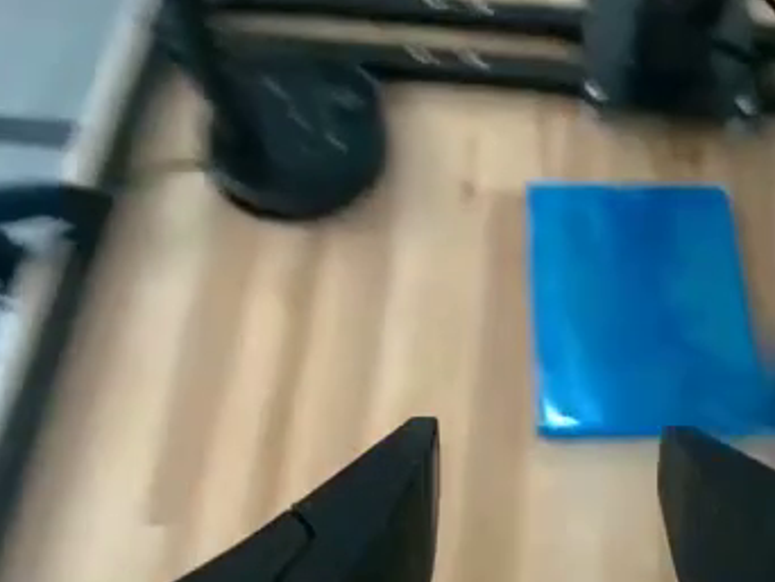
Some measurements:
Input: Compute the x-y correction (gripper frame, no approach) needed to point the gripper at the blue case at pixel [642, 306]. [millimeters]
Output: 77 millimetres right / 86 millimetres down
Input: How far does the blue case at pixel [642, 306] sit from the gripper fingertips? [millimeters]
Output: 359 millimetres
